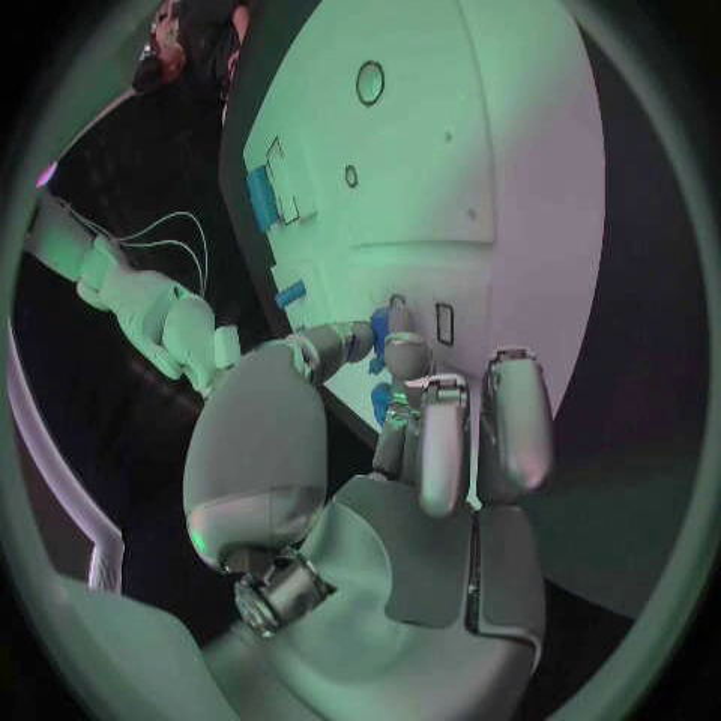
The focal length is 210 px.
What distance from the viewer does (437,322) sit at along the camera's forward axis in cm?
12.4

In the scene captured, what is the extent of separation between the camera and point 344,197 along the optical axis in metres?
0.132

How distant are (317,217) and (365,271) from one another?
2.79 inches

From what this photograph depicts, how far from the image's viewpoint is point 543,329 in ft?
0.259

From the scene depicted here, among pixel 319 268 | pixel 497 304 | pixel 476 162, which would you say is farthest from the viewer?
pixel 319 268

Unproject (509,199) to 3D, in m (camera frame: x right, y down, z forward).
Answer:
(0.066, -0.058, 0.066)

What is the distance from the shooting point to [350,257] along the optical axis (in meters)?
0.165

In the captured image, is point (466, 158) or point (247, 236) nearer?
point (466, 158)

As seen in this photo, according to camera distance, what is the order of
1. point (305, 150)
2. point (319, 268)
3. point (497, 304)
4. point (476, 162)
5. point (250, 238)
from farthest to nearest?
point (250, 238) > point (319, 268) > point (305, 150) > point (497, 304) > point (476, 162)

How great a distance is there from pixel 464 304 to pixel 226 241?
2.223ft

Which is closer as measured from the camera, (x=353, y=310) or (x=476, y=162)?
(x=476, y=162)

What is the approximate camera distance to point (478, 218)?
0.077 meters

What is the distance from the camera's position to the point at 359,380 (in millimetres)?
270

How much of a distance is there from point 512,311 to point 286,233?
261mm

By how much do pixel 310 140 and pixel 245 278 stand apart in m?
0.566

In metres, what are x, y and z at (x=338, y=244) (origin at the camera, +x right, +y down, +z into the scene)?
(-0.022, -0.082, 0.168)

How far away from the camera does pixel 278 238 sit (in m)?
0.261

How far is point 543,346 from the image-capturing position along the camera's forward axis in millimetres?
81

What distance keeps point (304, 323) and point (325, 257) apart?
0.125 meters

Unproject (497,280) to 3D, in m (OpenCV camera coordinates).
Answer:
(0.069, -0.033, 0.088)

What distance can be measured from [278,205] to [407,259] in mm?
170

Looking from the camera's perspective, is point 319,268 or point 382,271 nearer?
point 382,271

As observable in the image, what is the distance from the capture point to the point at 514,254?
0.076m
